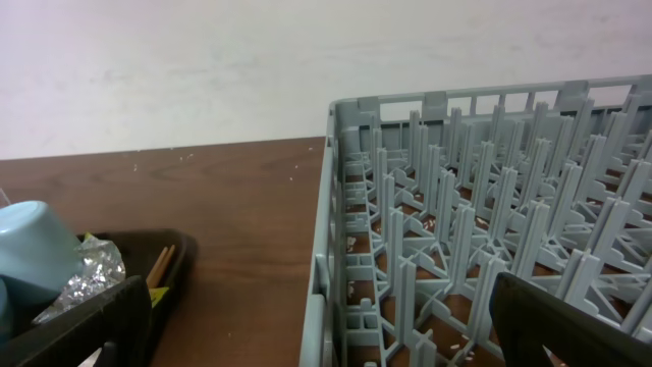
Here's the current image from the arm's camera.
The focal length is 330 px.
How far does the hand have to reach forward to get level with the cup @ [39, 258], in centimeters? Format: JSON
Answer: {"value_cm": 16.8}
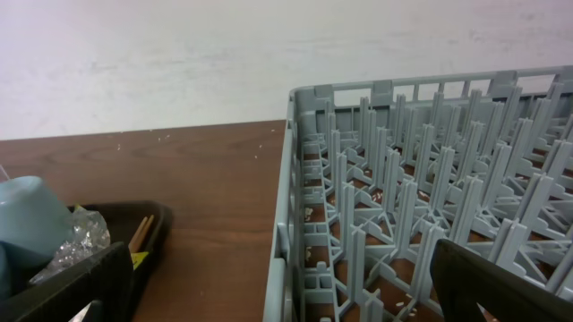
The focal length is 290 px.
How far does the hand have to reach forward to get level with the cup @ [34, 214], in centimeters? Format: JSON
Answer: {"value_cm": 17.3}
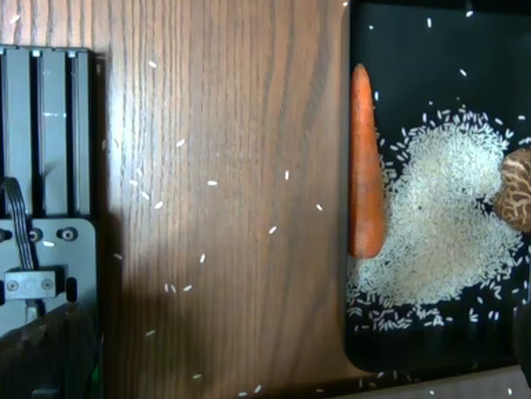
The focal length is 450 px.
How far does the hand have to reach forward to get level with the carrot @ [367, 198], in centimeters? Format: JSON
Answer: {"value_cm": 19.8}
